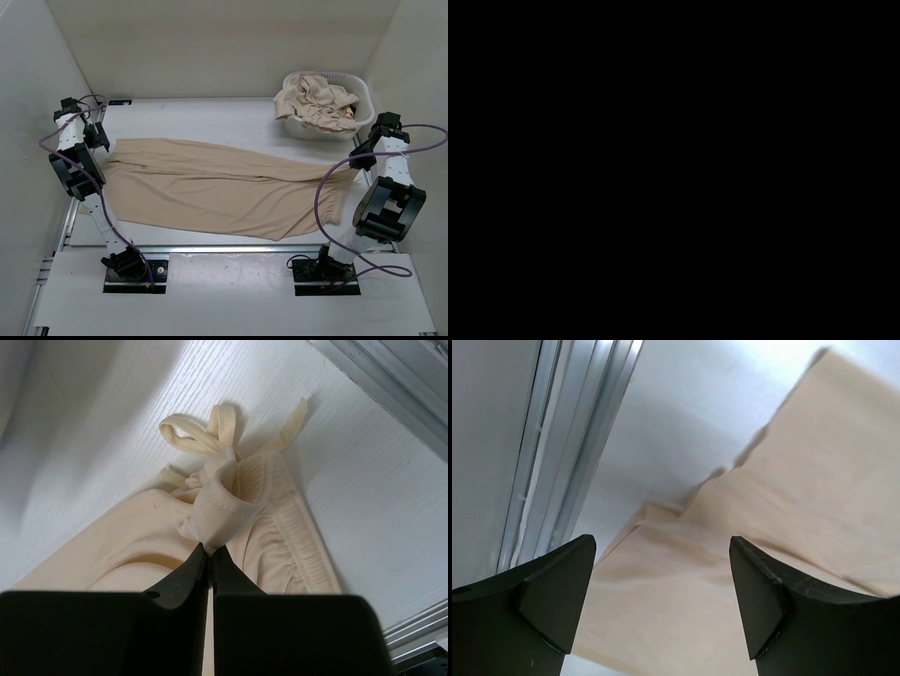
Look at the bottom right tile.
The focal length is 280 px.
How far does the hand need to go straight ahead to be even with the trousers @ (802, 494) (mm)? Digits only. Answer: 48
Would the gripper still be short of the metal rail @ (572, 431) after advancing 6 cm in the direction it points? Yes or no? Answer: yes
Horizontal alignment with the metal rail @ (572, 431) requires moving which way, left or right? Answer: left
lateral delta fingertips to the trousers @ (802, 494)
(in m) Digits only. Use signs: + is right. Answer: +0.096
